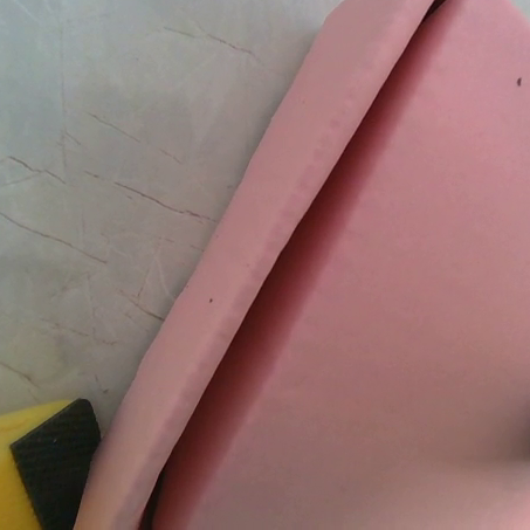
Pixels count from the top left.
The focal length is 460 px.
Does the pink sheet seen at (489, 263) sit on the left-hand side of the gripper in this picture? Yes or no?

No

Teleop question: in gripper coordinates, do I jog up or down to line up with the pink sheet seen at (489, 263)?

Up

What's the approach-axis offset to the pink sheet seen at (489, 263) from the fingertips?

About 9mm

